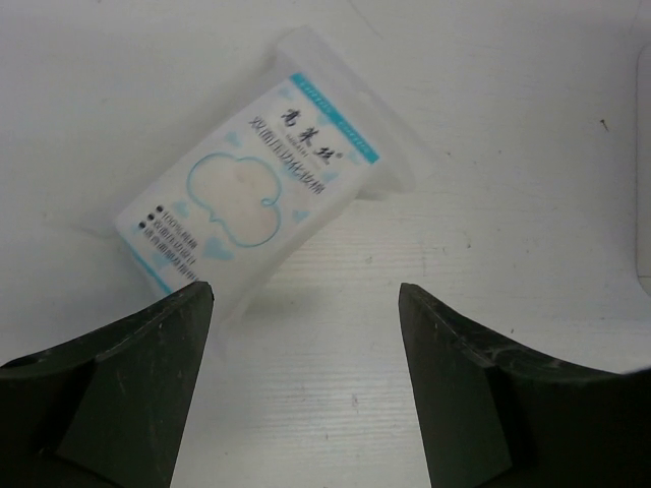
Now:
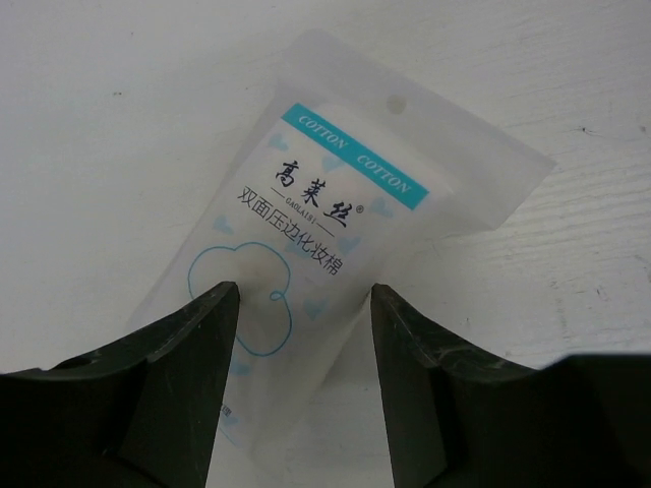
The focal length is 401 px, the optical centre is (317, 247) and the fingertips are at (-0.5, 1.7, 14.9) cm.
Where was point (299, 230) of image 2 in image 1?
[293, 159]
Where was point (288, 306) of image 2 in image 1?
[277, 211]
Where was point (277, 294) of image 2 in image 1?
[268, 201]
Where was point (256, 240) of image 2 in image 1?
[258, 157]
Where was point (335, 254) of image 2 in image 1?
[319, 180]
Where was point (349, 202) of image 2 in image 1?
[332, 149]
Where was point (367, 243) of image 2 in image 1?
[342, 178]
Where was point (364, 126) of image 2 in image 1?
[343, 104]
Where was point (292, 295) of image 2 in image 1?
[282, 203]
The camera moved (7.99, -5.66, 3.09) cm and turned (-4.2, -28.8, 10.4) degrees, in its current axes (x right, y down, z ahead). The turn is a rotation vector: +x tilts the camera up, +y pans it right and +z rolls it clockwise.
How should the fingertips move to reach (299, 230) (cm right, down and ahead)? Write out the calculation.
Match in image 1: (293, 159)
Lens distortion: small
Corrected for the turn = (293, 159) rotated by (4.2, 28.8, -10.4) degrees = (486, 104)
Shift in x = 486 - 299 = 187 px
Pixels from centre = 486 - 317 = 169 px
Depth = (focal length · move right - pixels from centre · move ahead) / shift = (401 · 7.99 - 169 · 3.09) / 187 = (3203.99 - 522.21) / 187 = 2681.78 / 187 = 14.3 cm
Right of the camera = (x - centre x) · depth / focal length = (299 - 317) · 14.3 / 401 = -0.6 cm
Down from the camera = (y - centre y) · depth / focal length = (230 - 247) · 14.3 / 401 = -0.6 cm
Offset = (right, down, depth) - fingertips = (-0.6, -0.6, 14.3) - (-0.5, 1.7, 14.9) = (-0.1, -2.3, -0.6) cm
Is that point where the fingertips would close? no
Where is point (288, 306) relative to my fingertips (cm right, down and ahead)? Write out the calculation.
Match in image 1: (277, 211)
Lens distortion: small
Corrected for the turn = (277, 211) rotated by (4.2, 28.8, -10.4) degrees = (478, 166)
Shift in x = 478 - 288 = 190 px
Pixels from centre = 478 - 317 = 161 px
Depth = (focal length · move right - pixels from centre · move ahead) / shift = (401 · 7.99 - 161 · 3.09) / 190 = (3203.99 - 497.49) / 190 = 2706.5 / 190 = 14.2 cm
Right of the camera = (x - centre x) · depth / focal length = (288 - 317) · 14.2 / 401 = -1.0 cm
Down from the camera = (y - centre y) · depth / focal length = (306 - 247) · 14.2 / 401 = 2.1 cm
Offset = (right, down, depth) - fingertips = (-1.0, 2.1, 14.2) - (-0.5, 1.7, 14.9) = (-0.5, 0.4, -0.7) cm
Is that point where the fingertips would close? yes
